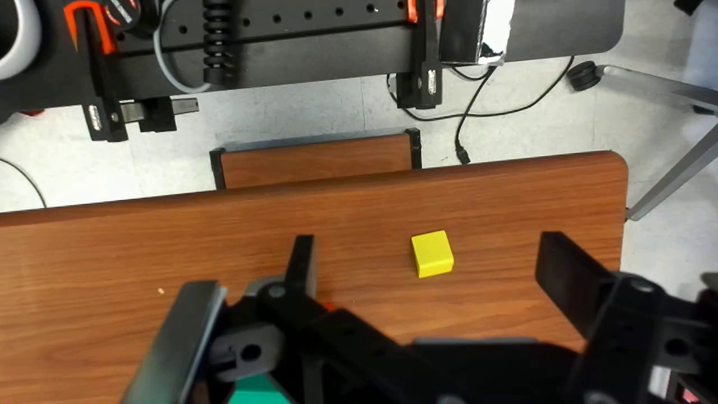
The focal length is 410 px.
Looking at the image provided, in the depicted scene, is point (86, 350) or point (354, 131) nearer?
point (86, 350)

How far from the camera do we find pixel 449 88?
111.3cm

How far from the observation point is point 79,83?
359mm

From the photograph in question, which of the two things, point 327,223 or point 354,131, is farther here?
point 354,131

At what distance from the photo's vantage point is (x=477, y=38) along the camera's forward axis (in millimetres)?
349

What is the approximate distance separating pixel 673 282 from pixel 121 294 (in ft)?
4.962

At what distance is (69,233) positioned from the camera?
33.5cm

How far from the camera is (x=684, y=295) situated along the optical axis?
1296 mm

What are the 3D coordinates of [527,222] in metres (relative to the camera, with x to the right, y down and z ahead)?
(0.144, 0.016, 0.352)

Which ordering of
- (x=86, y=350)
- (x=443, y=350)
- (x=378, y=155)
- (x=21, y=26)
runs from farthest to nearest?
(x=378, y=155)
(x=86, y=350)
(x=21, y=26)
(x=443, y=350)

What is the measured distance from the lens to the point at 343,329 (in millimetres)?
91

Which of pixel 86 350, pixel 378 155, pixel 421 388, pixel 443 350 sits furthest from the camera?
pixel 378 155

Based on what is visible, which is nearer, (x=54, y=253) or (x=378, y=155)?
(x=54, y=253)

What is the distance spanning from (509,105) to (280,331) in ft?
3.834

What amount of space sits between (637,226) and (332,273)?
121.2 centimetres

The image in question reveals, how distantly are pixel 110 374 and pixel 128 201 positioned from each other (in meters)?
0.163

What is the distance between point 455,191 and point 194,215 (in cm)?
21.5

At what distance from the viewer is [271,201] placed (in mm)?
337

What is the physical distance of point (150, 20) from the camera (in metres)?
0.329

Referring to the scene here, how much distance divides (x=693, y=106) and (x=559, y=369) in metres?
1.453

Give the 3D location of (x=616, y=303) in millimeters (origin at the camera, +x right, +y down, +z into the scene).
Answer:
(65, 25, 104)

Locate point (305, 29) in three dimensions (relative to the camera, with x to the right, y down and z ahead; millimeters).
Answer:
(-46, -148, 349)

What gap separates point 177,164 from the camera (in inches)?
43.83
